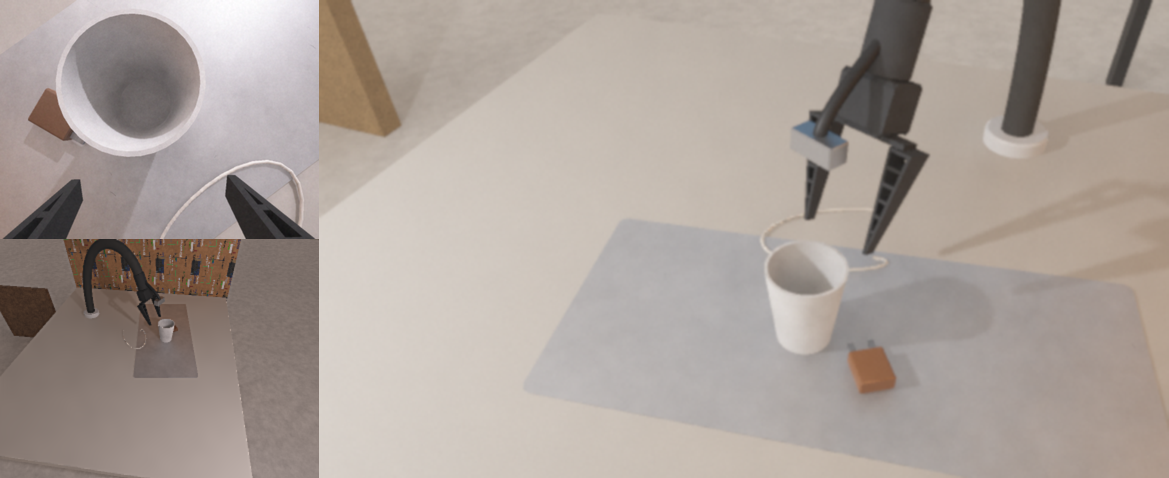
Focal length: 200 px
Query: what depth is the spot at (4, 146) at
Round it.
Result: 21 cm
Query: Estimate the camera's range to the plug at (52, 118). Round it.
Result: 19 cm
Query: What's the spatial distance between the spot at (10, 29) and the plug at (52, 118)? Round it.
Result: 12 cm
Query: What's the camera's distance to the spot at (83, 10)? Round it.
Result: 22 cm
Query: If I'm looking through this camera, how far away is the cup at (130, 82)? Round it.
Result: 21 cm
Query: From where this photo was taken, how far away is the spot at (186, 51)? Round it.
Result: 12 cm
